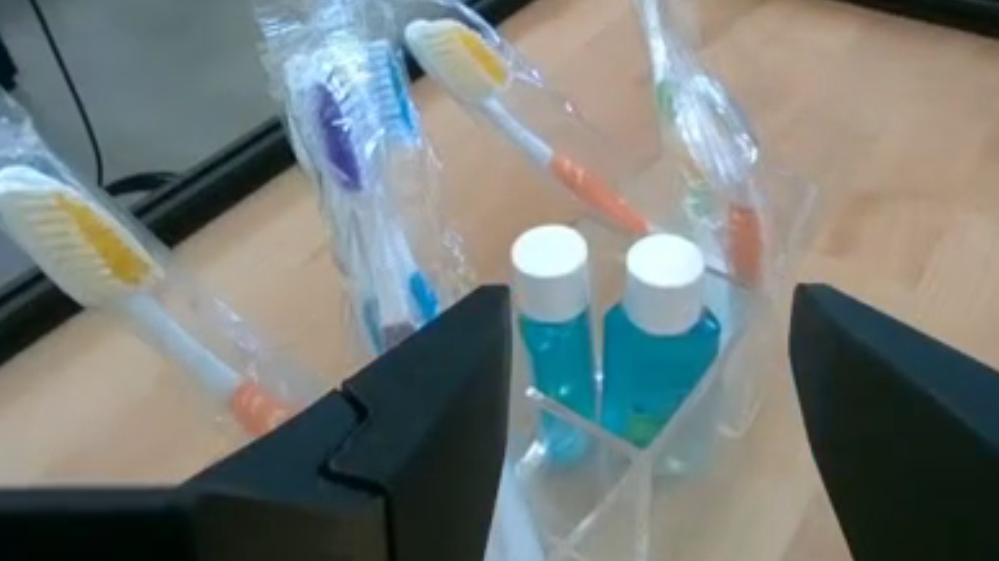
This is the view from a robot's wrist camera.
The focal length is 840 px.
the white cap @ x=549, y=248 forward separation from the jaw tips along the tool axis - 12.4 centimeters
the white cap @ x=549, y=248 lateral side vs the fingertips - Left
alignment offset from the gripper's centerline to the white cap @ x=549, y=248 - Left: 1.7 centimeters, down: 5.0 centimeters
